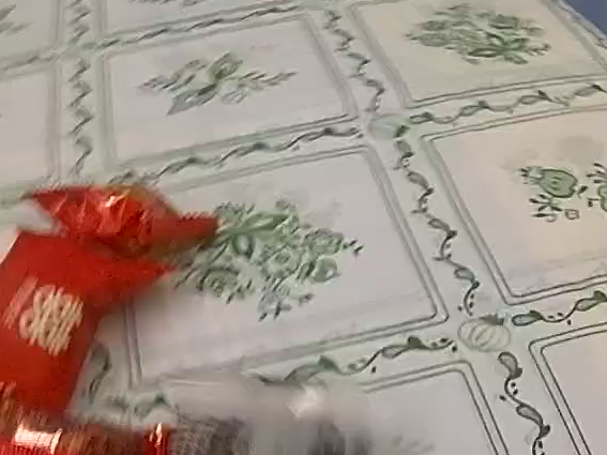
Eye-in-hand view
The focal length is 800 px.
If someone looks at this photo as it is, which side, left or right, should they search for the small red candy at (127, 220)?

Left

If you read the photo like a line of English text, does the small red candy at (127, 220) come after or before the middle?

Before

